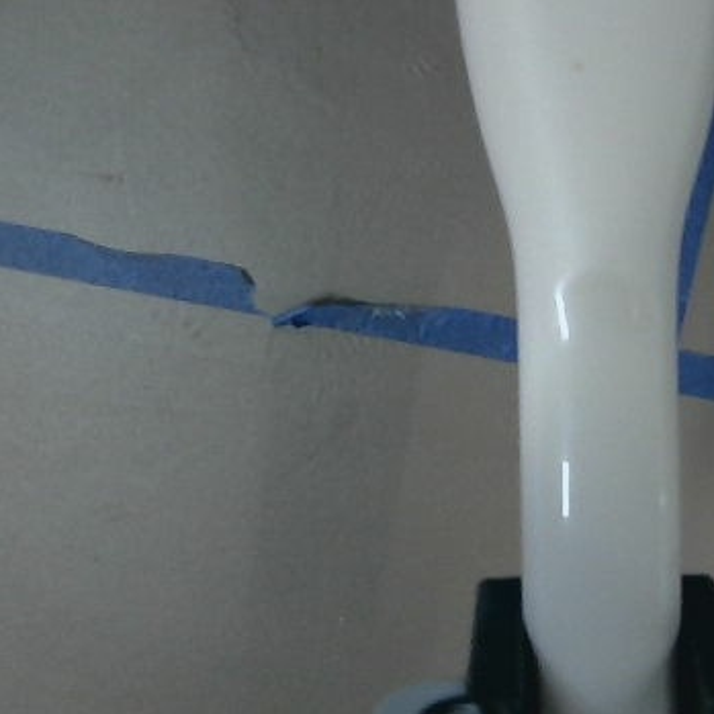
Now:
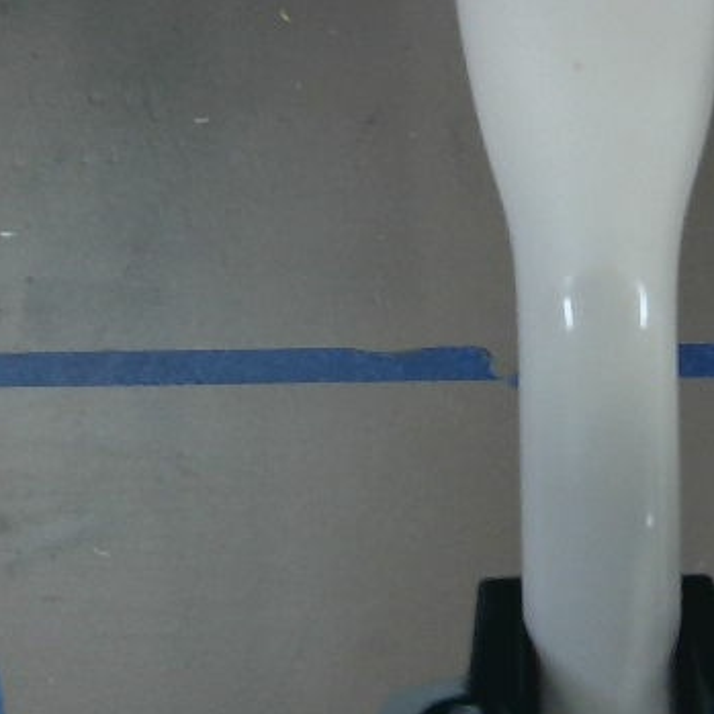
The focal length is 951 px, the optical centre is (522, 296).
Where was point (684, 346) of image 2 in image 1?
[503, 319]
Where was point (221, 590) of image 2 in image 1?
out of view
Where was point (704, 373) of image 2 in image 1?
hidden
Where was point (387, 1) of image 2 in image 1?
out of view
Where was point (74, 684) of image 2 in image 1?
out of view
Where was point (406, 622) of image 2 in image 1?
[111, 594]
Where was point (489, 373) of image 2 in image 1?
[249, 303]
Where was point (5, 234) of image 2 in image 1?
out of view
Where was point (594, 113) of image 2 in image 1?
moved
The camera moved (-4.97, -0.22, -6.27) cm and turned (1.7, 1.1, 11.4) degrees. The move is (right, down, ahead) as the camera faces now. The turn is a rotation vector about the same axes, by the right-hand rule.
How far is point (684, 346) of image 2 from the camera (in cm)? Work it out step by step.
Match in image 1: (503, 319)
Lens distortion: small
With the camera's turn undone = (503, 319) rotated by (-1.7, -1.1, -11.4) degrees = (493, 352)
Shift in x = 493 - 684 = -191 px
Pixels from centre = 493 - 522 = -29 px
Depth = (focal length * move right - pixels from centre * move ahead) / shift = (951 * (-4.97) - (-29) * (-6.27)) / (-191) = (-4726.47 - 181.83) / (-191) = -4908.3 / (-191) = 25.7 cm
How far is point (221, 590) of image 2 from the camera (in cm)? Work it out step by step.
Match in image 1: out of view, so can't triangulate
Estimated depth ≈ 27.8 cm
